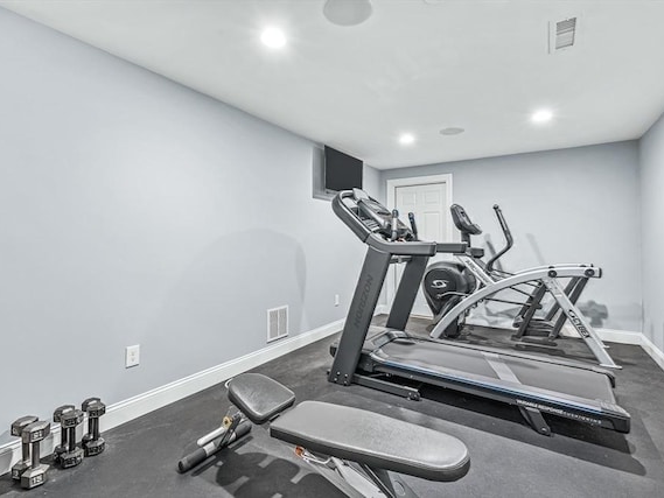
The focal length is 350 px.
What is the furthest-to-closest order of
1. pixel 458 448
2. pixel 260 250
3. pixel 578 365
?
1. pixel 260 250
2. pixel 578 365
3. pixel 458 448

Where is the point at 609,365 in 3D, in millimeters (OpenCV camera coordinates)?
(2188, 919, 2719)

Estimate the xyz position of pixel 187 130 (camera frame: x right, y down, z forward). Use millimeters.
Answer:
(-1059, -872, 2542)

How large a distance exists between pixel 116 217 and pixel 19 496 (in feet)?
4.61

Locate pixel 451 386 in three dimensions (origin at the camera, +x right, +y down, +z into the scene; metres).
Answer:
(0.79, 0.91, 2.30)

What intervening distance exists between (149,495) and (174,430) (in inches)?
21.6

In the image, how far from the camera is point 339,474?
4.07 feet

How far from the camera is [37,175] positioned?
1789 millimetres

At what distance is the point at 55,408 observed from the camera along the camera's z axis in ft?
6.06

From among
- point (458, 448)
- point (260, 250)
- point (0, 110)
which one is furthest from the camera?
point (260, 250)

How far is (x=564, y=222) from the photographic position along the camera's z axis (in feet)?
13.6

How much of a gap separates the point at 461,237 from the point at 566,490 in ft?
10.5

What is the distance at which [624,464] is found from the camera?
172cm

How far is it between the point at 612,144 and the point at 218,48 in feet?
13.9

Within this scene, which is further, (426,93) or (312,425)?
(426,93)

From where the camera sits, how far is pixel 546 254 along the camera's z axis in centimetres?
424

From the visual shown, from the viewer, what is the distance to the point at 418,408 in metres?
2.32

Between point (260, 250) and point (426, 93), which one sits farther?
point (260, 250)

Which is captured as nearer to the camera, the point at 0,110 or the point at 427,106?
the point at 0,110

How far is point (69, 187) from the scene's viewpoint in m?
1.91

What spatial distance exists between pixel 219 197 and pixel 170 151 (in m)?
0.51

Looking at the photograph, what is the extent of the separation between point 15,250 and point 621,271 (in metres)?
5.27

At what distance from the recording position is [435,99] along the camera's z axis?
2738 mm
